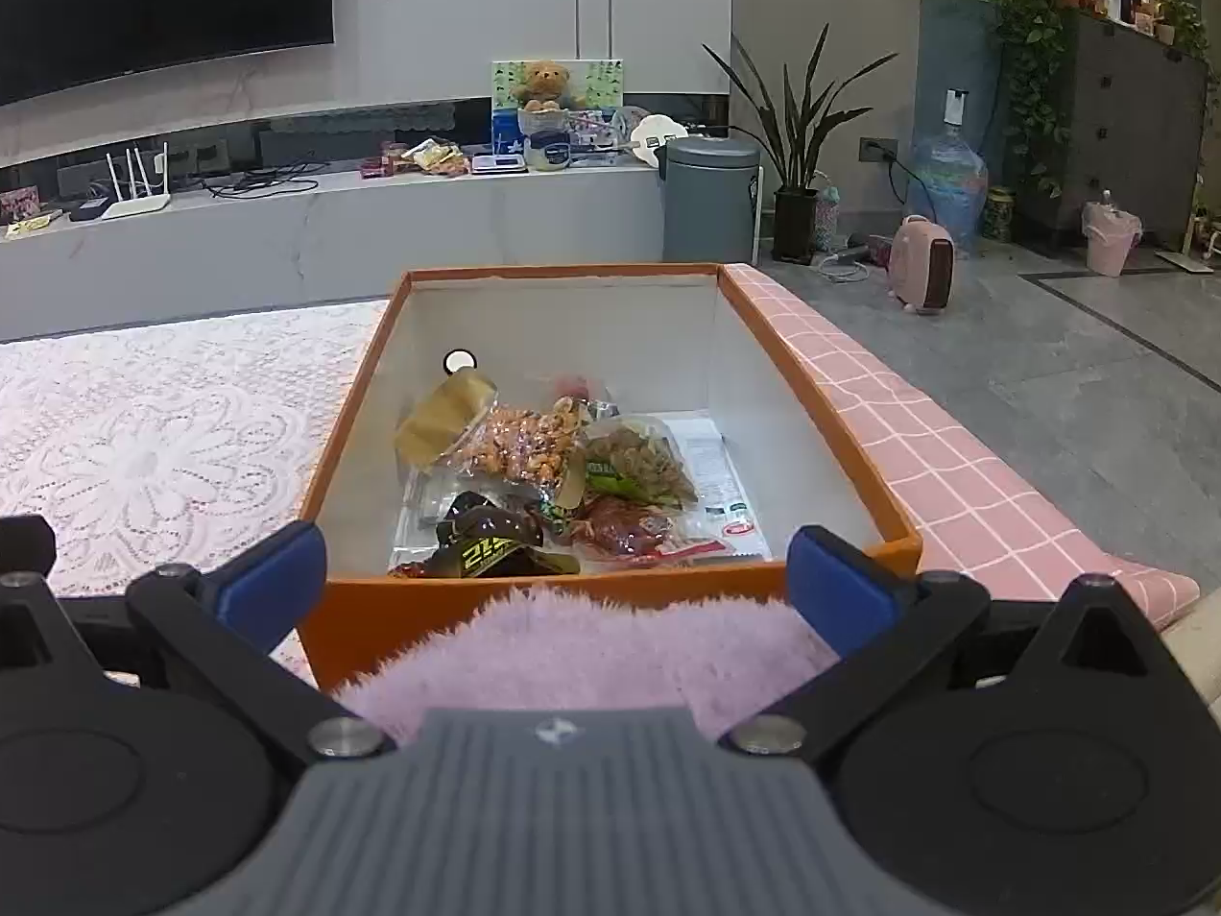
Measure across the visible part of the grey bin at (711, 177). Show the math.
Real span ≈ 23.3 cm
Opposite edges: (664, 198), (756, 200)
Span in pixels = √((756 - 664)² + (200 - 198)²) = 92 px
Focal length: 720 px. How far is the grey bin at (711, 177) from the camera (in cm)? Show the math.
Distance from the camera = focal length · real span / span in pixels = 720 · 23.3 / 92 = 182.3 cm
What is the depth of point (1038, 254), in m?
2.220
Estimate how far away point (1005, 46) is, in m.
2.095
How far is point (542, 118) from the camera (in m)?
1.877
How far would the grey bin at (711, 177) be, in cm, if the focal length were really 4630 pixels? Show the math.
Distance from the camera = focal length · real span / span in pixels = 4630 · 23.3 / 92 = 1172.6 cm
